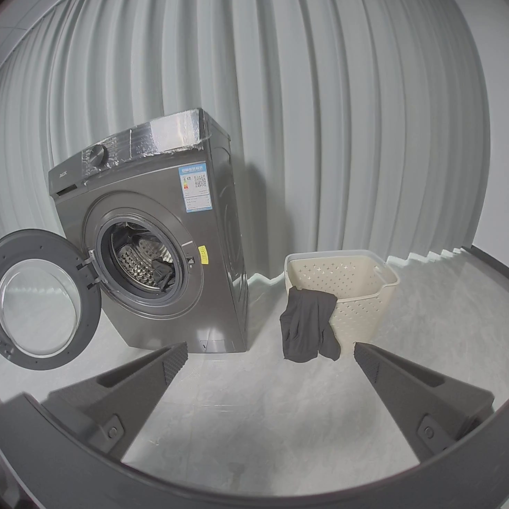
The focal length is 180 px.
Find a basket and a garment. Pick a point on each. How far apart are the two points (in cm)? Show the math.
Basket: pixel (366, 289), depth ≈ 72.9 cm
Garment: pixel (308, 325), depth ≈ 50.2 cm
Offset in the image plane ≈ 32.2 cm
Depth offset = 72.9 − 50.2 = 22.7 cm
Total distance = √(offset in the image plane² + depth offset²) = √(32.2² + 22.7²) = 39.4 cm
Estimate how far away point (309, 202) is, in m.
0.968
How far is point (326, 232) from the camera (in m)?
1.078
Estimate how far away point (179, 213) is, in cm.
41.9
